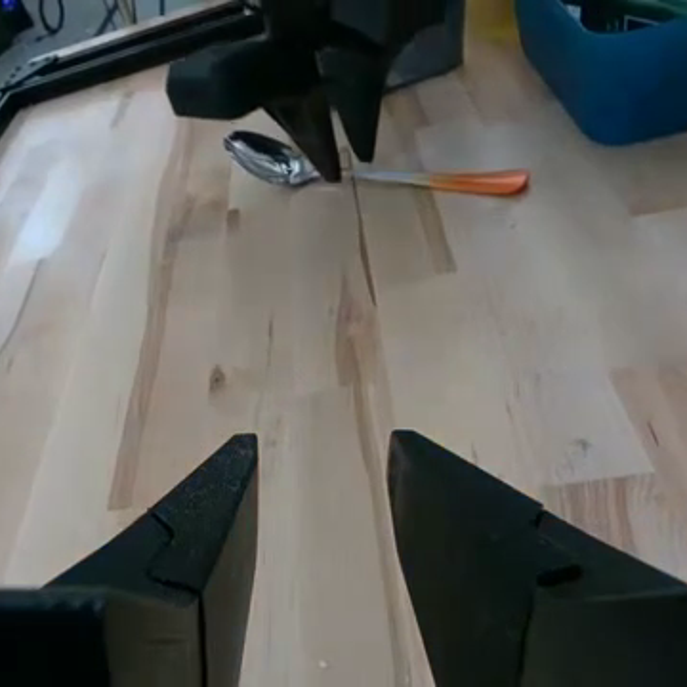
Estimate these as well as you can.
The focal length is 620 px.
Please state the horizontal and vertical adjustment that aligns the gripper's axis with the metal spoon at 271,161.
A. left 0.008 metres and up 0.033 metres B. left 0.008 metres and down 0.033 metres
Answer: A
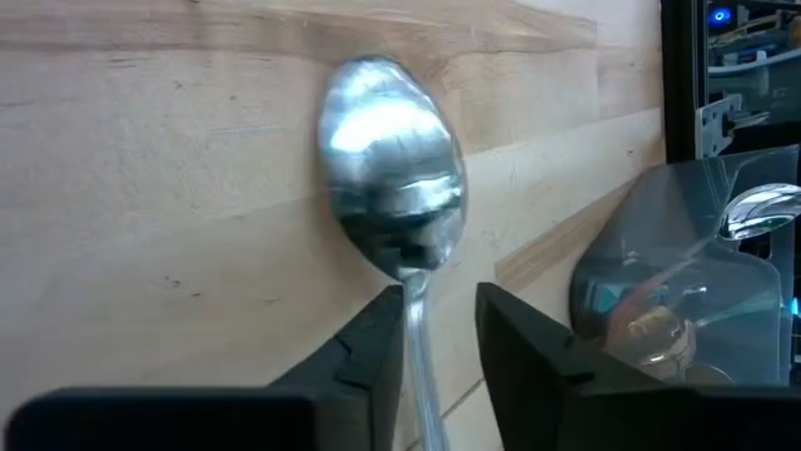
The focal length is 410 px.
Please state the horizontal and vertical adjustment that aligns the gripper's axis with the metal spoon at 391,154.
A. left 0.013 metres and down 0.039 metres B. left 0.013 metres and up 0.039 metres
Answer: B
